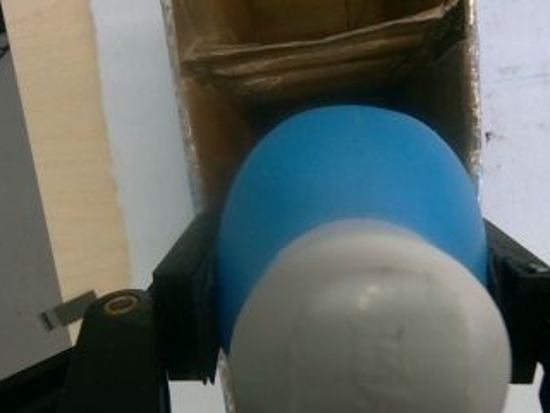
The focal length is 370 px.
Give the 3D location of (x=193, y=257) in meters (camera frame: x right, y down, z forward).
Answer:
(-0.017, 0.011, 0.081)

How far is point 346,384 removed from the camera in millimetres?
54

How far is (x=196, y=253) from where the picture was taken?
83mm

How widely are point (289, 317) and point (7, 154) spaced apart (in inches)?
50.59

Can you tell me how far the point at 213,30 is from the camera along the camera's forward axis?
0.16 m

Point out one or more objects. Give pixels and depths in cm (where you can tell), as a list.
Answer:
- blue bottle [351,184]
- white cap [368,319]: 5.4 cm
- blue cardboard box [322,61]: 16.5 cm

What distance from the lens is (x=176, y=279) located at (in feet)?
0.24

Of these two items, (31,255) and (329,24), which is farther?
(31,255)

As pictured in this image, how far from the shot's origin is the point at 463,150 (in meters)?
0.13

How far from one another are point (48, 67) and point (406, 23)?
0.33m

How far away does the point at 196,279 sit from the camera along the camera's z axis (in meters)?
0.08

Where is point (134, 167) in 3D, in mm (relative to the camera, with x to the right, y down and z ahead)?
(-119, -33, 327)

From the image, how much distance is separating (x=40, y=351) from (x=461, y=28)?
137.0cm

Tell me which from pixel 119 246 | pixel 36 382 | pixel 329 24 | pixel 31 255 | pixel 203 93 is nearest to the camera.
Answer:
pixel 36 382

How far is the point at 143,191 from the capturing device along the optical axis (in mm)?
328

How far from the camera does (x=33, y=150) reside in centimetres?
35.3

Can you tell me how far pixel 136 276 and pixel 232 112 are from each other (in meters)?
0.22

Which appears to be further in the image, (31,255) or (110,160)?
(31,255)
